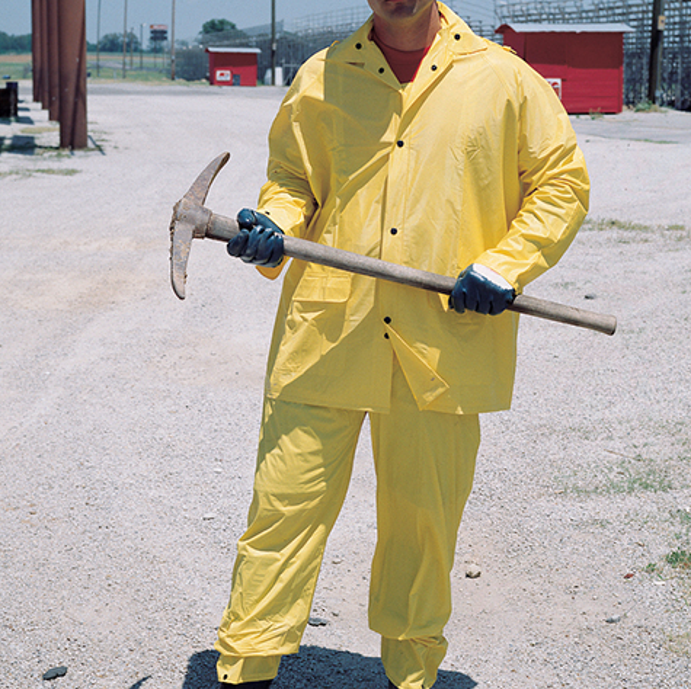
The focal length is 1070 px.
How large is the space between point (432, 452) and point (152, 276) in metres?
6.19

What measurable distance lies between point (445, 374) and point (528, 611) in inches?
45.9

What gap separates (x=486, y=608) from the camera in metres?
3.48

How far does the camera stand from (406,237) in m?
2.66

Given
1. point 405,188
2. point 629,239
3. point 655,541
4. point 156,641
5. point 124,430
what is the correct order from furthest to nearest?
point 629,239, point 124,430, point 655,541, point 156,641, point 405,188

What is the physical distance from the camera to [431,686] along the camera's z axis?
116 inches

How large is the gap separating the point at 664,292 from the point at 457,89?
5.85 m

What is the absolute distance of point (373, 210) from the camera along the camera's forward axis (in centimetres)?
270

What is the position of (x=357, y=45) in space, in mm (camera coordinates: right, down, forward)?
(30, -761, 2723)

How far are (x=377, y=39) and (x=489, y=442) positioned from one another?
2621 millimetres

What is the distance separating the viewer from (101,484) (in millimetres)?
4463

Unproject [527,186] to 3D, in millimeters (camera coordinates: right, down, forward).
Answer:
(469, -408, 2750)

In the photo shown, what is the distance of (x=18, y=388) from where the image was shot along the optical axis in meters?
5.78

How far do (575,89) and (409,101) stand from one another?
24561 mm

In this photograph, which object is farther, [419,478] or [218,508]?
[218,508]

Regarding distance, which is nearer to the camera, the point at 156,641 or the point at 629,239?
the point at 156,641

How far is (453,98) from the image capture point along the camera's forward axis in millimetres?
2635

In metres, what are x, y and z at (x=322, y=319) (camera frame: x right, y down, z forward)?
(-0.06, -0.06, 2.70)

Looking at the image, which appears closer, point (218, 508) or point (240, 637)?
point (240, 637)

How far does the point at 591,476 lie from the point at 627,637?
1.36m

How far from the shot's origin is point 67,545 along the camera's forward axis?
389 cm

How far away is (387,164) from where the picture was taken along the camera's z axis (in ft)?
8.74

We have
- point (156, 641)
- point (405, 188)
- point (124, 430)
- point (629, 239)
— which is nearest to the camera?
point (405, 188)
